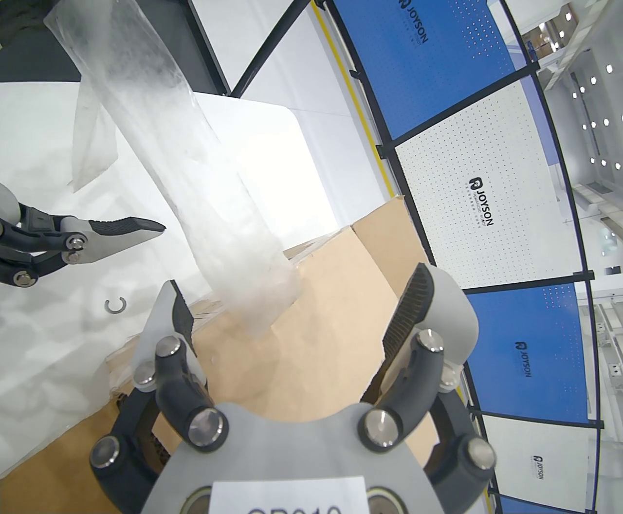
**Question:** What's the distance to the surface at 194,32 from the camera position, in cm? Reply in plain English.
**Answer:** The camera sees the surface at 194,32 at a depth of 57 cm.

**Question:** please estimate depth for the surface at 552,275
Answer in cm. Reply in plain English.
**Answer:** Looking through the camera, the surface at 552,275 is about 164 cm away.

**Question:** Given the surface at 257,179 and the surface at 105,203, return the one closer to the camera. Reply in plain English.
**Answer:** Out of the surface at 257,179 and the surface at 105,203, closest to the camera is the surface at 105,203.

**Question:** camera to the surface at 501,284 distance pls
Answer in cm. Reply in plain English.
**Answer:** From where the picture was taken, the surface at 501,284 is about 191 cm away.

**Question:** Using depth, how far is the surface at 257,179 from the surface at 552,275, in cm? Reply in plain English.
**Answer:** A string stretched from the surface at 257,179 to the surface at 552,275 would measure 239 cm.

